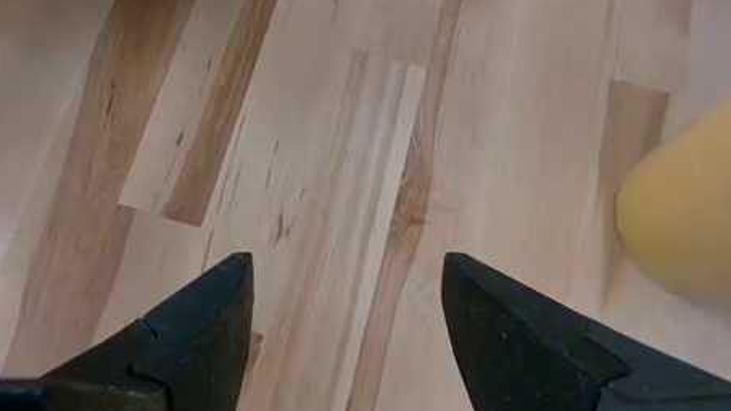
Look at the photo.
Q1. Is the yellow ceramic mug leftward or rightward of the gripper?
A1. right

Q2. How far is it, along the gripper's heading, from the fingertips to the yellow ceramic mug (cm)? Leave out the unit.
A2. 7.4

